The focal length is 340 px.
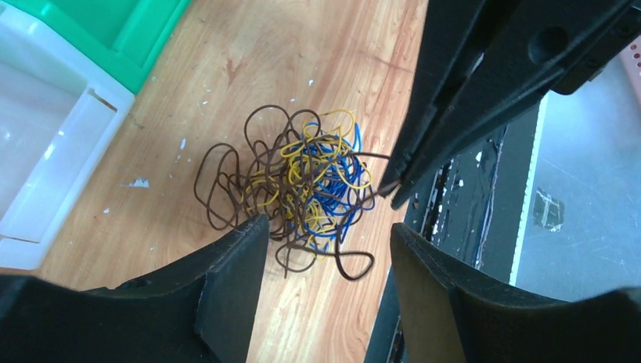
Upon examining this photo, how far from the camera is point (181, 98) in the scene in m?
0.267

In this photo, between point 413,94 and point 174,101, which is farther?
point 174,101

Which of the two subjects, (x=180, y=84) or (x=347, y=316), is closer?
(x=180, y=84)

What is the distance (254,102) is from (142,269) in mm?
155

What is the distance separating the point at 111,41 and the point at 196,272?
0.239 meters

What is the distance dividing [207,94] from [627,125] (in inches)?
24.79

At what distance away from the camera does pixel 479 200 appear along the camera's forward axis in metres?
0.374

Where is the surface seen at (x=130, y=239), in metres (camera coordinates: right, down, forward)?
(-0.135, 0.041, 0.241)

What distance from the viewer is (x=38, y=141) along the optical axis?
0.746 feet

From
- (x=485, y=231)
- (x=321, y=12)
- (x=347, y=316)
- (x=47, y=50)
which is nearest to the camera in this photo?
(x=47, y=50)

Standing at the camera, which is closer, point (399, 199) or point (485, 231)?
point (399, 199)

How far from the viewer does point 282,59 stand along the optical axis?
1.002ft

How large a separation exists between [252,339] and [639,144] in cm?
65.3

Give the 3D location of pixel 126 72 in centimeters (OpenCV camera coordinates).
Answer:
(-12.3, -6.9, 21.7)

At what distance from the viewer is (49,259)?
0.222 metres

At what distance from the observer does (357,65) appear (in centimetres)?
33.6

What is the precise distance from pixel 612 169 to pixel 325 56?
47.2cm

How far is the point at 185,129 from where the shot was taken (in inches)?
10.46

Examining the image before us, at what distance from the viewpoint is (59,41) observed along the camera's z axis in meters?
0.181

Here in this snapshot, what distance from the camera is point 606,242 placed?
1.499 ft

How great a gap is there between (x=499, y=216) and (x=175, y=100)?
355 millimetres

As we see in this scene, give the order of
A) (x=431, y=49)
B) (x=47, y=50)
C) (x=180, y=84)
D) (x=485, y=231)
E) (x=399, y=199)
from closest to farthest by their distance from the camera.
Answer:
(x=431, y=49)
(x=399, y=199)
(x=47, y=50)
(x=180, y=84)
(x=485, y=231)

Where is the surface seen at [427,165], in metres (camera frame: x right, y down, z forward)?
(0.039, -0.006, 0.121)
